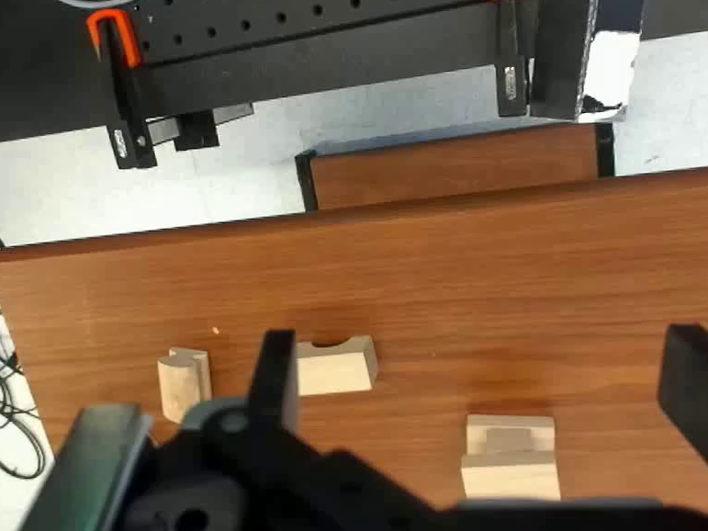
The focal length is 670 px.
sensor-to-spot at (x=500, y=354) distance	47.4 cm
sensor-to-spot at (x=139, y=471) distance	10.1 cm
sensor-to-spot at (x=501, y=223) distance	44.1 cm
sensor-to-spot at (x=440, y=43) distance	43.3 cm
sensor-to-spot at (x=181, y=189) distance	137.5 cm
